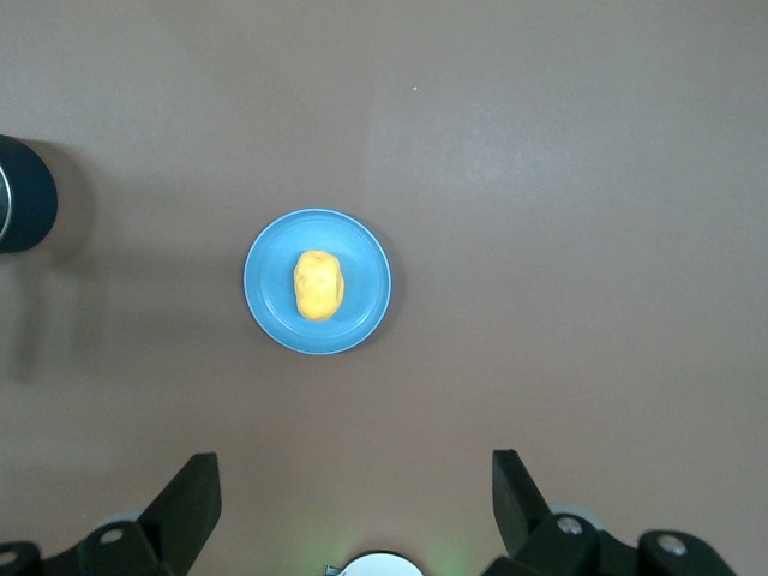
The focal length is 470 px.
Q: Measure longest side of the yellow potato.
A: 8.9cm
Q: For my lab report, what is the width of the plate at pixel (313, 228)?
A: 19.9cm
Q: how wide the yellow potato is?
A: 6.3cm
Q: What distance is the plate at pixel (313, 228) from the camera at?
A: 62.4cm
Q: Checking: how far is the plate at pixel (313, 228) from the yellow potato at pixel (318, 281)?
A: 8.0cm
